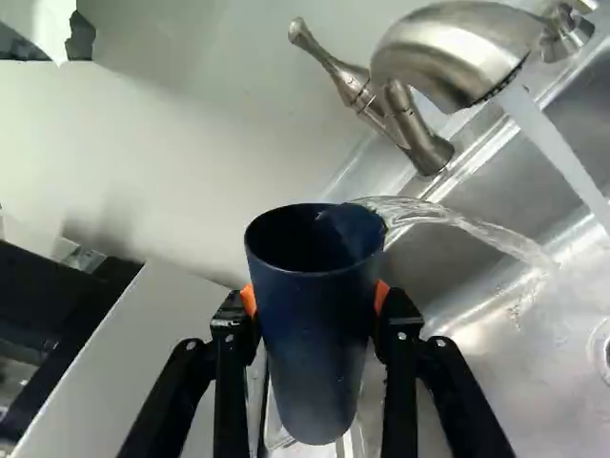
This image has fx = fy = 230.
lens-to-stream at pixel x=559, y=153 distance (centimetres): 12.5
viewer distance to the faucet at pixel x=457, y=58 (centimetres): 10.9
camera depth of the surface at x=313, y=110 (centimetres): 39.1
